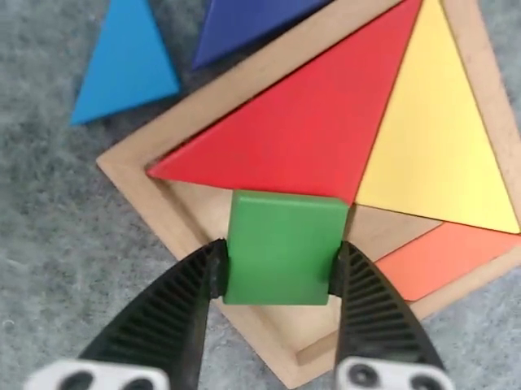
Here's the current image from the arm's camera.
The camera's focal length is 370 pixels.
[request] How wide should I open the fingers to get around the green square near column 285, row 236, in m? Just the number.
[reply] 0.037
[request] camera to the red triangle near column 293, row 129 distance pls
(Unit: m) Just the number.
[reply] 0.120
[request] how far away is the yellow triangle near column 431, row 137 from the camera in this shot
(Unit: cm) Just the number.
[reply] 12.9
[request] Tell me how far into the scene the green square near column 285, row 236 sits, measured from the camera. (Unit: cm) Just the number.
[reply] 12.2
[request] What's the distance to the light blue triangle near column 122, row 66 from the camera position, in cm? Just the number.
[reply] 10.8
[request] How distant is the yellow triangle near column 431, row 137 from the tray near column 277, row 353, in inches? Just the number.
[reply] 4.1
